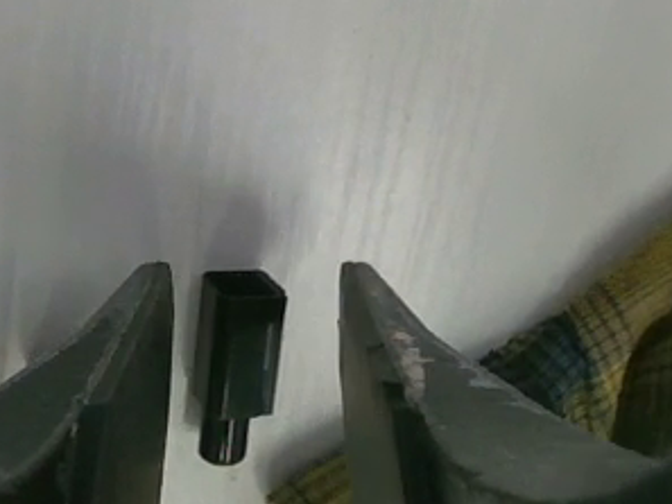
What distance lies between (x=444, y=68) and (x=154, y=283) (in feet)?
0.22

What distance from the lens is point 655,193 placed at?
19.3 cm

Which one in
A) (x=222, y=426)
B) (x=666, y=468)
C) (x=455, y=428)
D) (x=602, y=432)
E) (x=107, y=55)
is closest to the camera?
(x=666, y=468)

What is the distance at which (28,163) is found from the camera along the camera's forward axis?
0.443ft

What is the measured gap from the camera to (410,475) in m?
0.08

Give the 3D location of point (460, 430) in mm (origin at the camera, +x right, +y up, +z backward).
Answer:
(11, -16, -83)

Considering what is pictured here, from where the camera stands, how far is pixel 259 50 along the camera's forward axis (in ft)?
0.48

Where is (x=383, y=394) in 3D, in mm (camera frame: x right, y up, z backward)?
(5, -15, -95)

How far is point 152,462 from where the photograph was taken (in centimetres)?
12.0

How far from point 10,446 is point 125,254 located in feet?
0.24

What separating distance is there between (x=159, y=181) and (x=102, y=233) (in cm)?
1.3

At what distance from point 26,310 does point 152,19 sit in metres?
0.05

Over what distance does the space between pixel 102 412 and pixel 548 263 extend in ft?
0.40

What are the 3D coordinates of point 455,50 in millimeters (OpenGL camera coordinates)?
(22, 37, -161)

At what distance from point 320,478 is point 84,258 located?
0.06 metres

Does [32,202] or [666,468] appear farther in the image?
[32,202]

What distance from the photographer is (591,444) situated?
0.08 m

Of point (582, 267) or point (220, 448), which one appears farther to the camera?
point (582, 267)

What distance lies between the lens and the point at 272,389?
15.8cm

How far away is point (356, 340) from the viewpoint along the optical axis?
0.12 meters

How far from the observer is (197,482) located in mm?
168

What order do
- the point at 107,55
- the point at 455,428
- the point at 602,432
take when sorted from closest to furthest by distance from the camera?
1. the point at 455,428
2. the point at 107,55
3. the point at 602,432

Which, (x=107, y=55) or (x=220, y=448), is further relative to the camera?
(x=220, y=448)
